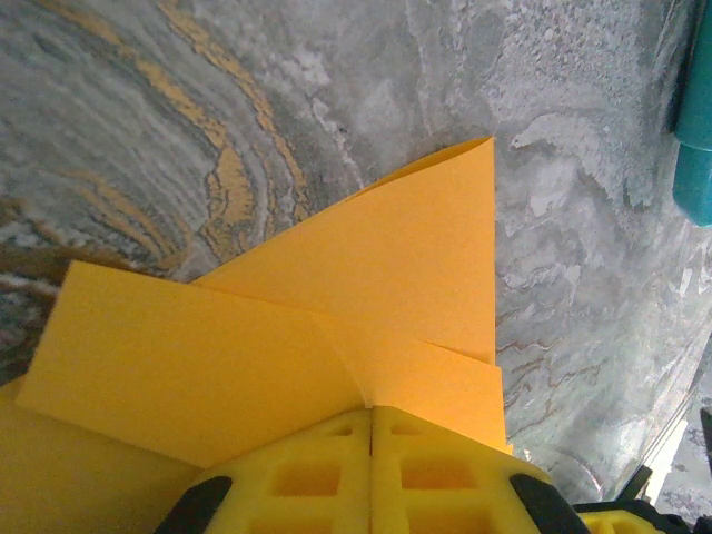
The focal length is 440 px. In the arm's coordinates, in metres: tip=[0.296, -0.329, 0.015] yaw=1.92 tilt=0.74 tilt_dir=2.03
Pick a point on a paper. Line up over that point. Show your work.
Paper: at (398, 256)
Where the gripper would land: (364, 429)
Error right in the picture: about 0.005 m
Error up in the picture: about 0.038 m
Picture right, in the arm's axes = (cos(yaw), sin(yaw)) = (cos(1.92), sin(1.92)) = (-0.342, 0.940)
Picture up, in the arm's axes = (-sin(yaw), cos(yaw)) = (-0.940, -0.342)
Move = error right * picture right + error up * picture up = 0.005 * (-0.342, 0.940) + 0.038 * (-0.940, -0.342) = (-0.037, -0.008) m
Goal = tip + move = (0.296, -0.329) + (-0.037, -0.008) = (0.259, -0.337) m
Length of the move = sqrt((-0.037)^2 + (-0.008)^2) = 0.038 m
Lined up before the move (within 0.02 m)? 0.038 >= 0.02, so no
